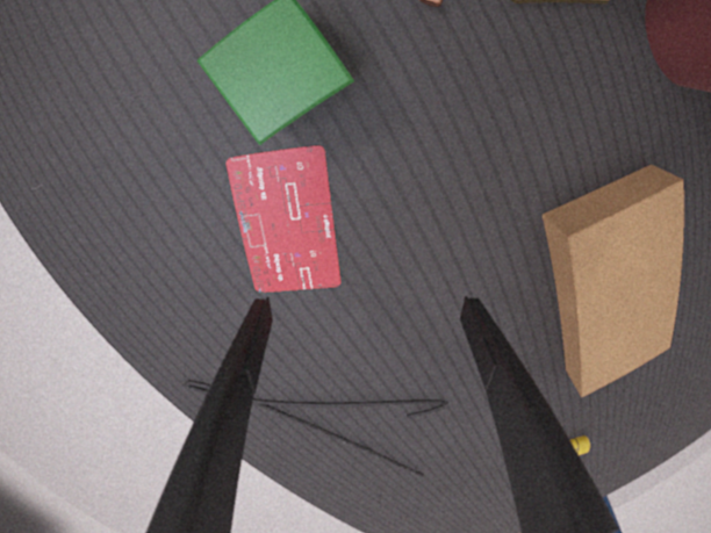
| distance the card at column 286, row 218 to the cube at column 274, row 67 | 9.3 centimeters |
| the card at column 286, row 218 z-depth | 19.9 centimeters |
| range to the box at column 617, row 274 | 18.1 centimeters |
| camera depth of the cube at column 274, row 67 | 12.0 centimeters |
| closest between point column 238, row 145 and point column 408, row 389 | Point column 238, row 145 |
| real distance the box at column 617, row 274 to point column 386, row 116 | 16.7 centimeters |
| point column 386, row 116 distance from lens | 17.2 centimeters |
